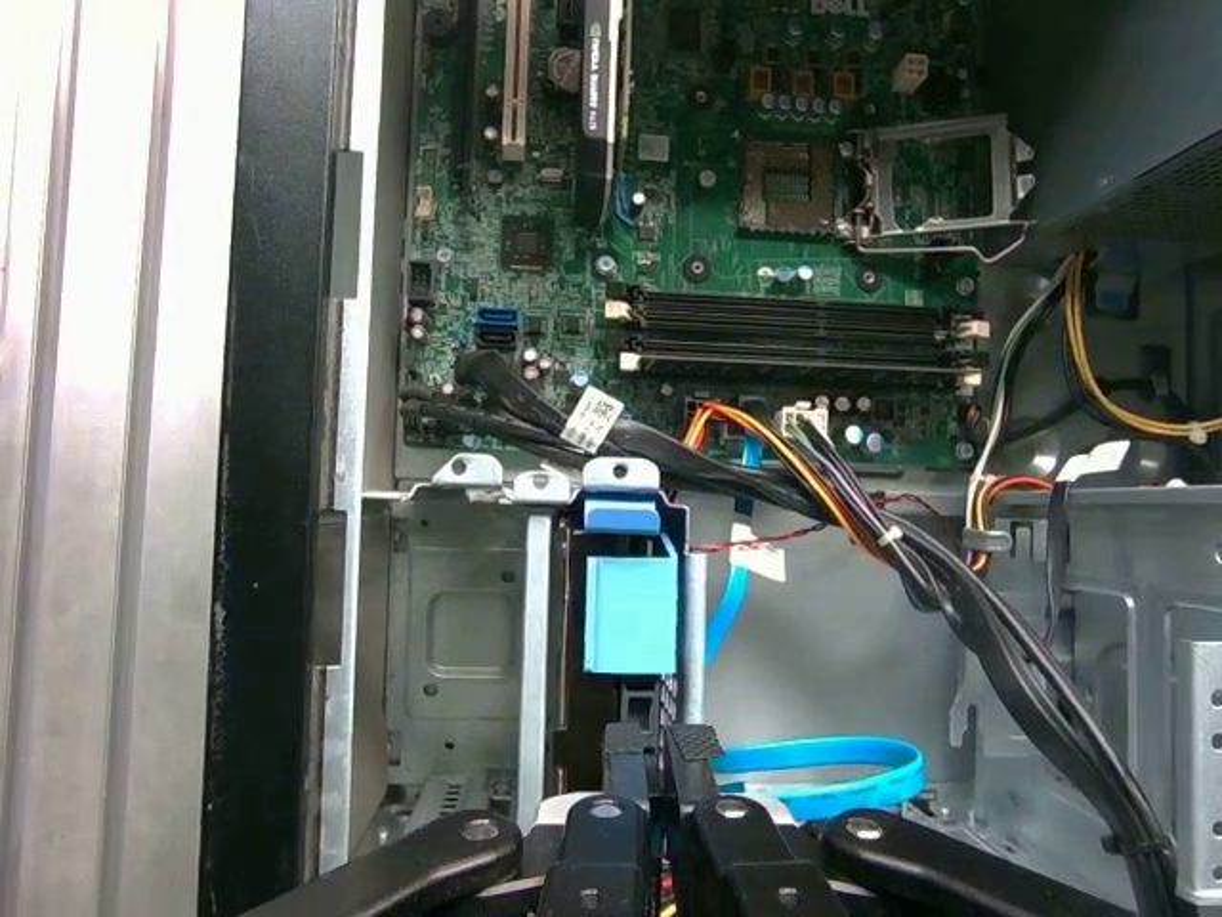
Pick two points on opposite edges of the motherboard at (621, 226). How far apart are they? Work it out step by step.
Physical size ~ 23.9 cm
Edges: (407, 220), (973, 236)
Size in the image = sqrt((973 - 407)**2 + (236 - 220)**2) = 566 px
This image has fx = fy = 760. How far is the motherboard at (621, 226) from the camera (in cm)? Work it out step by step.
Distance = focal length * physical size / size in the image = 760 * 23.9 / 566 = 32.1 cm
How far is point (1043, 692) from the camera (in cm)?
22.2
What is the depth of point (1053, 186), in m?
0.296
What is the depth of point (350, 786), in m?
0.158
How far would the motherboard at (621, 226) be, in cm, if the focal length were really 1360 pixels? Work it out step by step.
Distance = focal length * physical size / size in the image = 1360 * 23.9 / 566 = 57.4 cm
